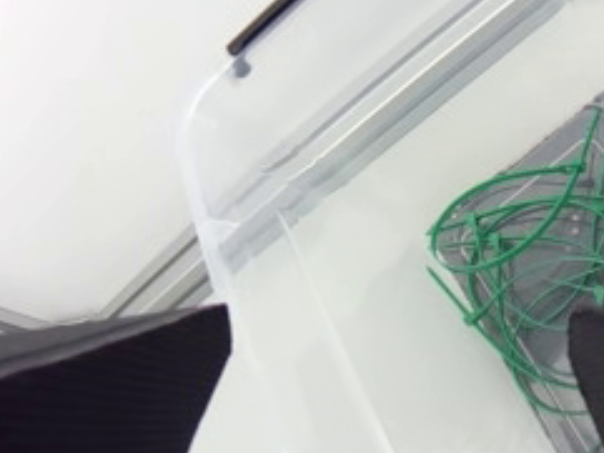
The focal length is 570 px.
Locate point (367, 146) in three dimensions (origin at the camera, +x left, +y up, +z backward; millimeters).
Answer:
(-35, 44, -305)

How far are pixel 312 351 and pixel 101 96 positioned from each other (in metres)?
0.248

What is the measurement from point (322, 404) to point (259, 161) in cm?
12.0

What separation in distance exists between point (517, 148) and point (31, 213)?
361 millimetres

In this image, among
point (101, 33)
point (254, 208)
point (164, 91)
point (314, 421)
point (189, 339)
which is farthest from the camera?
point (164, 91)

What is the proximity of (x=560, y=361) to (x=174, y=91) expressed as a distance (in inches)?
11.53

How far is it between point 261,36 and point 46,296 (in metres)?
0.374

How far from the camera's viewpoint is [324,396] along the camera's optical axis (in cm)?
18.4

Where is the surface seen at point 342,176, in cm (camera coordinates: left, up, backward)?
(-2.2, 2.8, -31.3)

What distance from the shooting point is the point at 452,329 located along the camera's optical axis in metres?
0.301

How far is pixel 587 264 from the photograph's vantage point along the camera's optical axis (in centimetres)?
26.8

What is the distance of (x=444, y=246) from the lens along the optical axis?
1.079 feet

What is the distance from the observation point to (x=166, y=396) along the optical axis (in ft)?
0.295

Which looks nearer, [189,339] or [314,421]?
[189,339]

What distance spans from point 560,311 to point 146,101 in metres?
0.291

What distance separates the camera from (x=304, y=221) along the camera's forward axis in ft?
0.847

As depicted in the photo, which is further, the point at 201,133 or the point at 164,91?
the point at 164,91

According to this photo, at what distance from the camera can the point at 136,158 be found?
16.06 inches

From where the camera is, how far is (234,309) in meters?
0.186

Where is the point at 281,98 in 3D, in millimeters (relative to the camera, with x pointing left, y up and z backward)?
(10, 58, -255)

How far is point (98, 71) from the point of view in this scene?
34.2cm

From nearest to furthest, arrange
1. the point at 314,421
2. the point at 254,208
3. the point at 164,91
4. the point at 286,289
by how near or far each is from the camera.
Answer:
the point at 314,421 < the point at 286,289 < the point at 254,208 < the point at 164,91

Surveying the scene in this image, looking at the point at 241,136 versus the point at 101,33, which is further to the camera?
the point at 101,33
